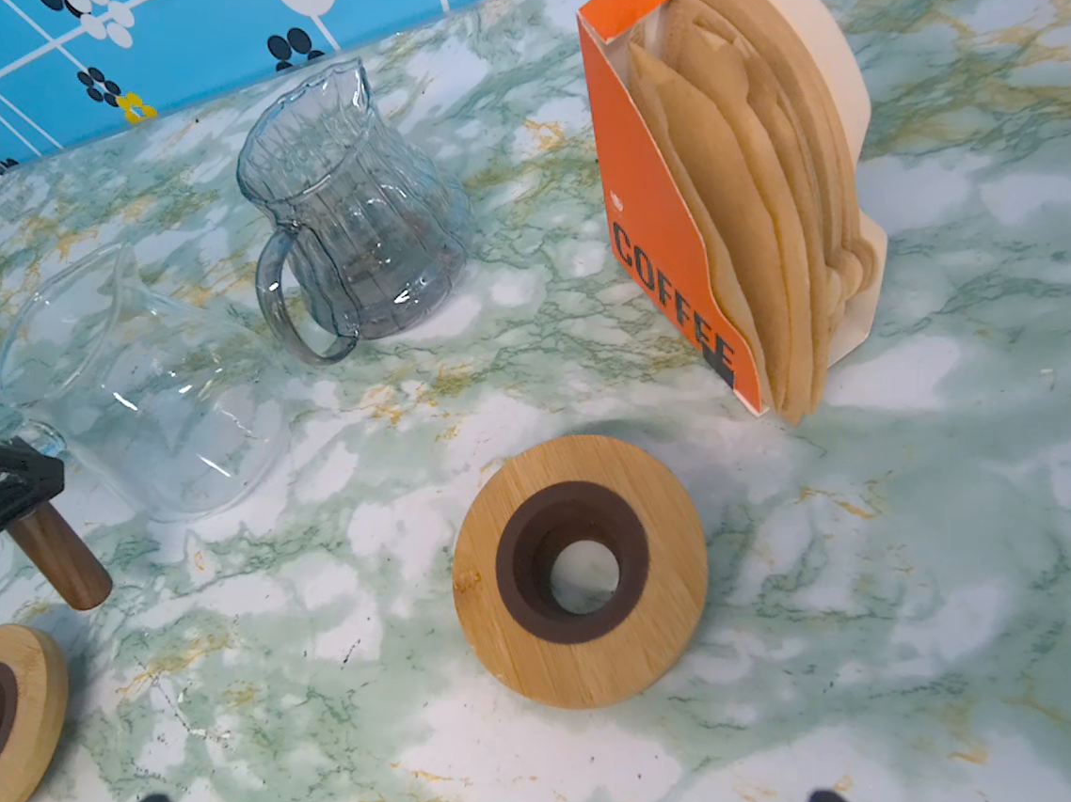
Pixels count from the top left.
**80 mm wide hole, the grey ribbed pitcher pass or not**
no

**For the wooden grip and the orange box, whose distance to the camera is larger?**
wooden grip

